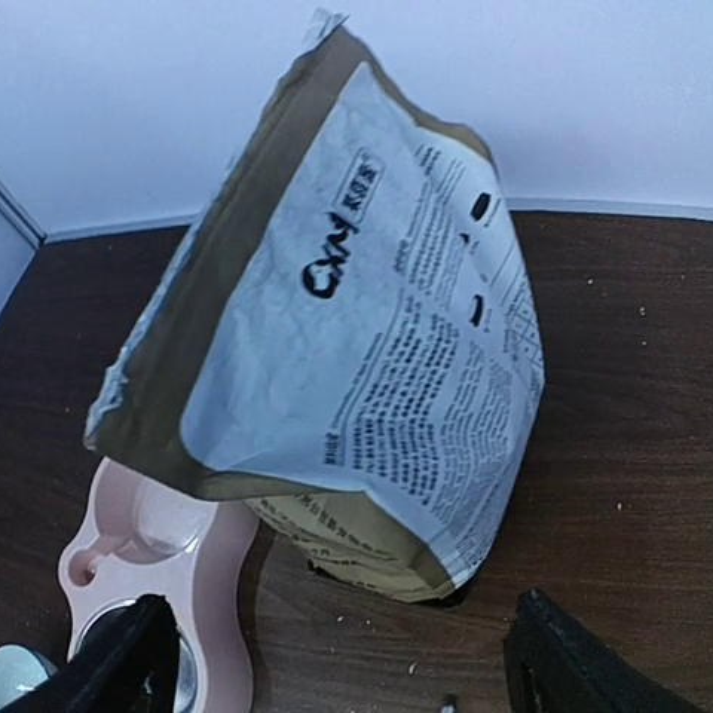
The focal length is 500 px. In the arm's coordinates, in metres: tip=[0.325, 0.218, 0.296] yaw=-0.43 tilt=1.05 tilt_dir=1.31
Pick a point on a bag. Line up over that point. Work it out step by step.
Bag: at (330, 364)
Spot straight below the gripper: (449, 646)
Error right in the picture ≈ -0.016 m
Error up in the picture ≈ 0.097 m
Picture right, in the arm's axes = (cos(yaw), sin(yaw)) = (cos(-0.43), sin(-0.43)) = (0.909, -0.417)
Picture up, in the arm's axes = (-sin(yaw), cos(yaw)) = (0.417, 0.909)
Move = error right · picture right + error up · picture up = -0.016 · (0.909, -0.417) + 0.097 · (0.417, 0.909) = (0.026, 0.095) m
Target = tip + move = (0.325, 0.218) + (0.026, 0.095) = (0.351, 0.313) m
Length of the move = √(0.026² + 0.095²) = 0.098 m
Lined up before moving (within 0.02 m)? 0.098 ≥ 0.02, so no
